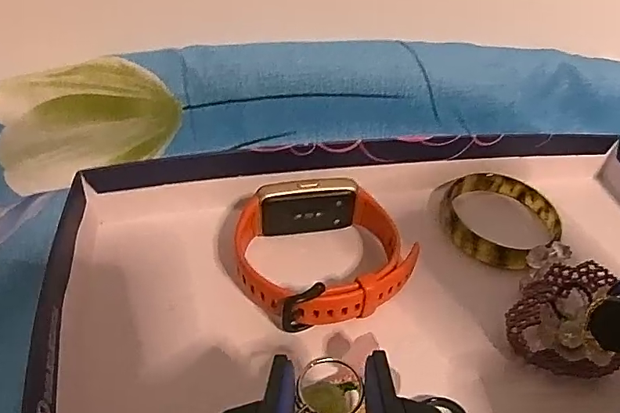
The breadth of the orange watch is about 67 mm.
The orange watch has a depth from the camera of 200 mm.
